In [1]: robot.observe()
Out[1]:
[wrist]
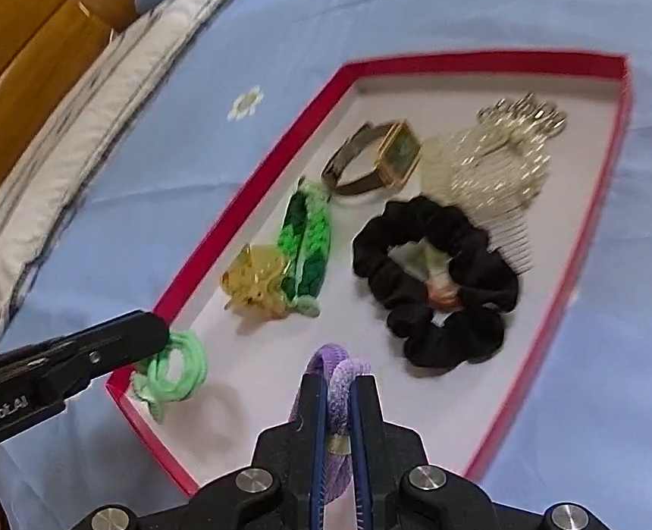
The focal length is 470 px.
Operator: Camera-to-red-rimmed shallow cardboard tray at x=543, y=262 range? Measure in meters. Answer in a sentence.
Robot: The red-rimmed shallow cardboard tray at x=543, y=262 is at a depth of 0.187 m.
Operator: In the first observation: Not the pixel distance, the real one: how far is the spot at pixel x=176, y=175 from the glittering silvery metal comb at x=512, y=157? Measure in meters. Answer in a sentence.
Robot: The 3D distance between the spot at pixel x=176, y=175 and the glittering silvery metal comb at x=512, y=157 comes to 0.324 m.
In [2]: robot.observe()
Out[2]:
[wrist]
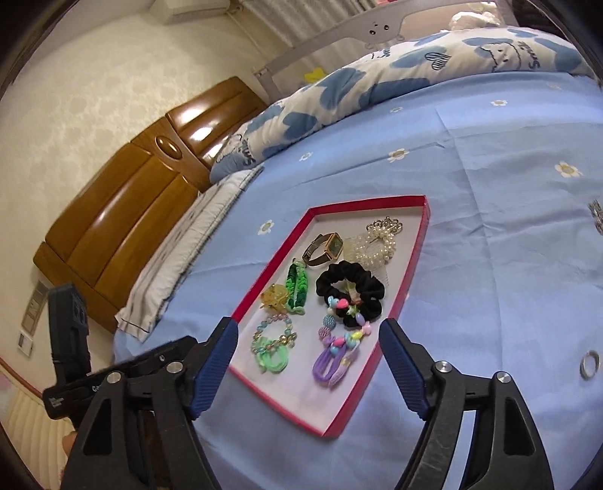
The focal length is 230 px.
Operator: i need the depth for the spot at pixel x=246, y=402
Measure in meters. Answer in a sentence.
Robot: From the lens, the spot at pixel x=246, y=402 is about 0.225 m away.
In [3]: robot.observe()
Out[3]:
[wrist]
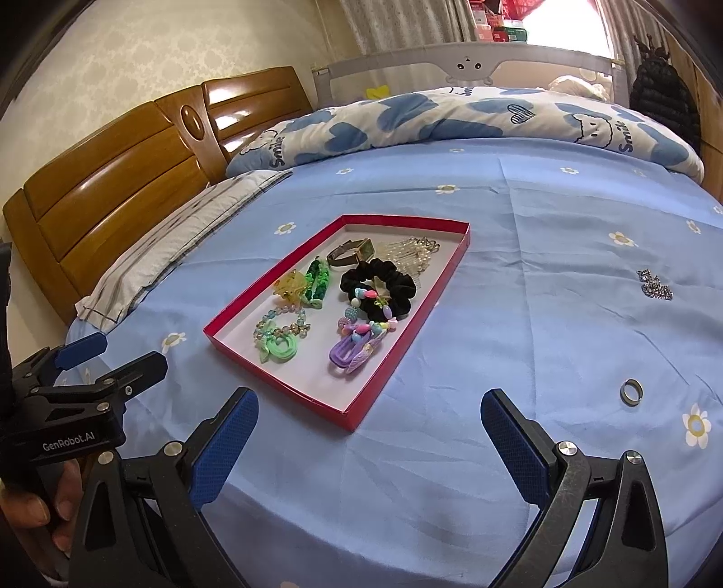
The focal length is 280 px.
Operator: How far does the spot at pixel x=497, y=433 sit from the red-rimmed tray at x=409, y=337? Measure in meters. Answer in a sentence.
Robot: The distance from the red-rimmed tray at x=409, y=337 to the spot at pixel x=497, y=433 is 0.144 m.
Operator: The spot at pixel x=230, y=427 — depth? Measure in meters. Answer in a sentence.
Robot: The spot at pixel x=230, y=427 appears at a camera distance of 0.084 m.
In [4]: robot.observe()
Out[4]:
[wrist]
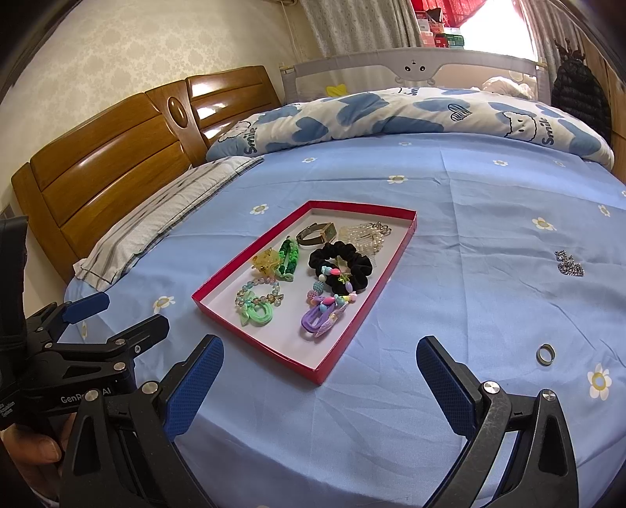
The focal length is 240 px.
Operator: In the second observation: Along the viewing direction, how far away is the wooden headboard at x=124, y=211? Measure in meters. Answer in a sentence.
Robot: The depth of the wooden headboard at x=124, y=211 is 0.796 m.
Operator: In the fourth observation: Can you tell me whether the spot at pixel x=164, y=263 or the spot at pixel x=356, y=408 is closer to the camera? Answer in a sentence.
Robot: Comparing how far the spot at pixel x=164, y=263 and the spot at pixel x=356, y=408 are from the camera, the nearer is the spot at pixel x=356, y=408.
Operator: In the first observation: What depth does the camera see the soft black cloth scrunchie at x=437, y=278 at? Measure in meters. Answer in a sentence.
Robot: The distance between the lens and the soft black cloth scrunchie at x=437, y=278 is 0.193 m.
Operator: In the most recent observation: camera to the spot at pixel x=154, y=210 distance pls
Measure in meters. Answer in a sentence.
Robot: The spot at pixel x=154, y=210 sits 0.590 m from the camera.
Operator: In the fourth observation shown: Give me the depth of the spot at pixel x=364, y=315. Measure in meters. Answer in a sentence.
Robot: Relative to the camera, the spot at pixel x=364, y=315 sits at a depth of 0.241 m.
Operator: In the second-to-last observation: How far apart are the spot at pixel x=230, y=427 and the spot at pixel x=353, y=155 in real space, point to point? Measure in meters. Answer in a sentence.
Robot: The distance from the spot at pixel x=230, y=427 to the spot at pixel x=353, y=155 is 0.932 m.
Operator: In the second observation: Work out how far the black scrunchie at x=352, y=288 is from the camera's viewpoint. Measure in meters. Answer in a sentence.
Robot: The black scrunchie at x=352, y=288 appears at a camera distance of 0.254 m.
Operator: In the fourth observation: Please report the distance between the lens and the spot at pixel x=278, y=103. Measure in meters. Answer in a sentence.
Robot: The camera depth at the spot at pixel x=278, y=103 is 1.509 m.
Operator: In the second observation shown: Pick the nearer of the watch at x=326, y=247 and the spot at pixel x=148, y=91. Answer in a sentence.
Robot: Between the watch at x=326, y=247 and the spot at pixel x=148, y=91, the one more in the foreground is the watch at x=326, y=247.
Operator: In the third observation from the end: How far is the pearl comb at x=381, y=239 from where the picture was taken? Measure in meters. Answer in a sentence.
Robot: In camera coordinates, the pearl comb at x=381, y=239 has a depth of 0.282 m.
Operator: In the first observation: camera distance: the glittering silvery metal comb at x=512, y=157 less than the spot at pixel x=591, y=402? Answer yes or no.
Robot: No.
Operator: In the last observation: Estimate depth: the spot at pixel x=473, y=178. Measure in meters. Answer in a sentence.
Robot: Relative to the camera, the spot at pixel x=473, y=178 sits at a depth of 0.432 m.
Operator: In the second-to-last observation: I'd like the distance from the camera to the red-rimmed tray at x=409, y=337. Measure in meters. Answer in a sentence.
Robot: The distance between the lens and the red-rimmed tray at x=409, y=337 is 0.233 m.
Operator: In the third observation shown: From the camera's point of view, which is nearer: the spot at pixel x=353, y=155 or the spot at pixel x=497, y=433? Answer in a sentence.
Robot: In the depth comparison of the spot at pixel x=353, y=155 and the spot at pixel x=497, y=433, the closer one is the spot at pixel x=497, y=433.
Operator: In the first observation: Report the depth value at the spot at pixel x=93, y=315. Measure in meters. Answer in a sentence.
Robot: The depth of the spot at pixel x=93, y=315 is 0.376 m.
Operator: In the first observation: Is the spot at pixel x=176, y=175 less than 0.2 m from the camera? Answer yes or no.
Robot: No.
